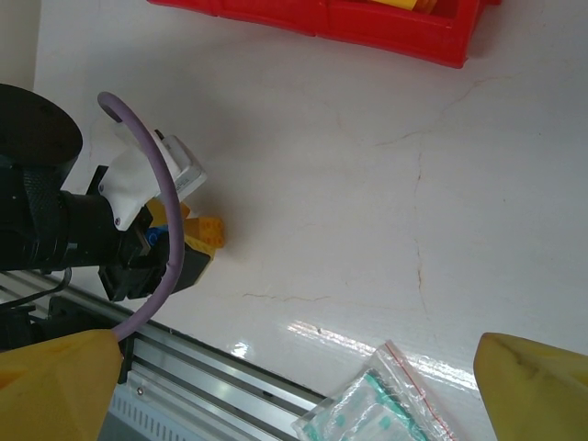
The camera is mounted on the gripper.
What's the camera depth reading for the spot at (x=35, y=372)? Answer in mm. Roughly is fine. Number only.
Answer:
68
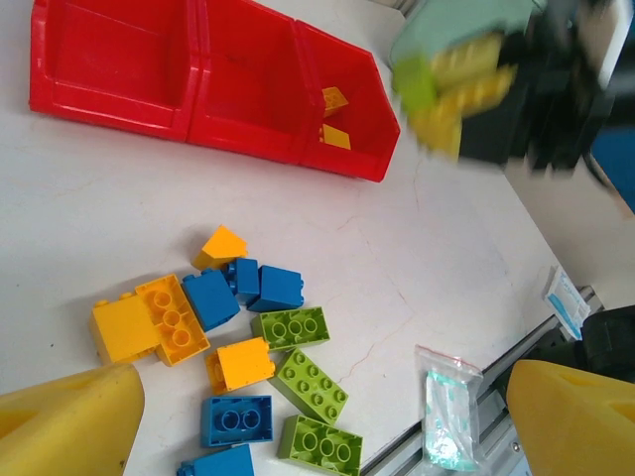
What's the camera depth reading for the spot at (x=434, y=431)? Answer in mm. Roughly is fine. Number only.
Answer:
386
